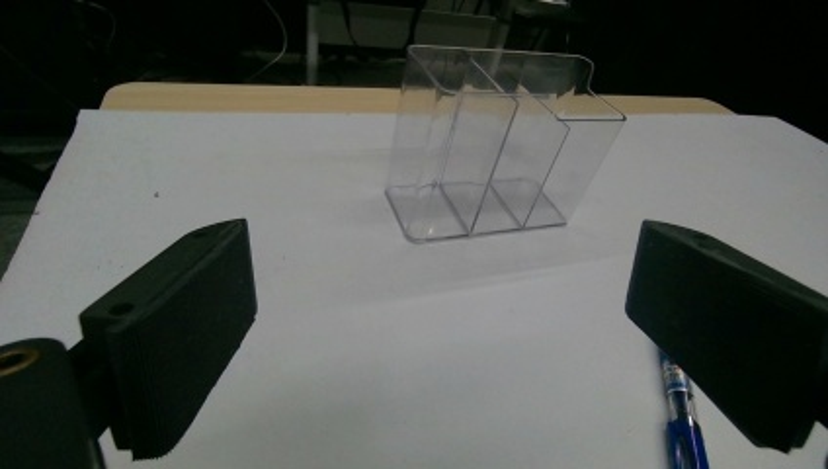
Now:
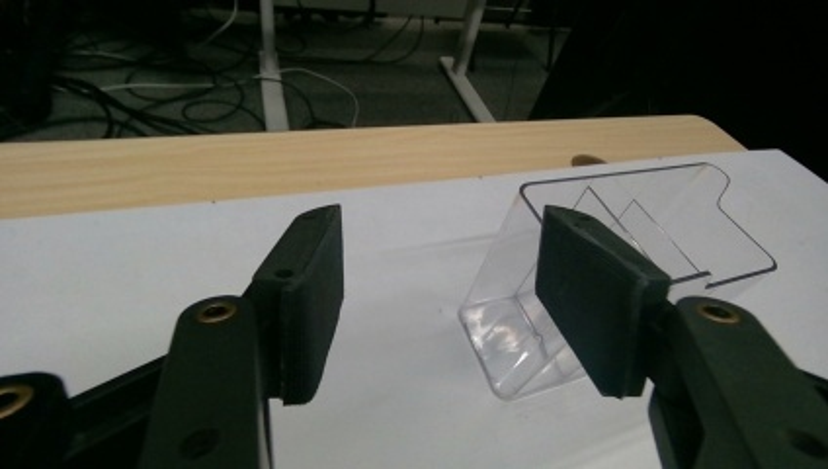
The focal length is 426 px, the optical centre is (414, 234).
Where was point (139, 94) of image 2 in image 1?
hidden
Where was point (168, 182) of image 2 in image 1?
[306, 110]
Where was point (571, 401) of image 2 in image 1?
[623, 232]
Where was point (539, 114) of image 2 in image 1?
hidden
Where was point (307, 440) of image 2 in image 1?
[445, 230]
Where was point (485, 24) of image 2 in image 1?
[502, 65]
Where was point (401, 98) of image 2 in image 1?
hidden
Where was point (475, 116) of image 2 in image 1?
hidden
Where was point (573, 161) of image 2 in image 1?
hidden
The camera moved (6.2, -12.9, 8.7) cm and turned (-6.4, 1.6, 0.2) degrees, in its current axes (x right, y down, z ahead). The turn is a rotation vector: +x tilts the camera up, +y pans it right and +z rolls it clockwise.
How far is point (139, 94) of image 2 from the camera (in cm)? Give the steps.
Same point in image 1: hidden, so can't triangulate
Depth by eye: about 136.9 cm
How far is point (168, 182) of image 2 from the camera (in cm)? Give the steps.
Same point in image 1: (306, 110)
Lens distortion: small
Without the rotation = (306, 110) rotated by (6.4, -1.6, -0.2) degrees = (288, 56)
Disparity in y = 56 - 182 = -126 px
Pixels from centre = 56 - 234 = -178 px
Depth = (focal length * move down - pixels from centre * move ahead) / disparity = (426 * (-12.9) - (-178) * 8.7) / (-126) = (-5495.4 - (-1548.6)) / (-126) = -3946.8 / (-126) = 31.3 cm
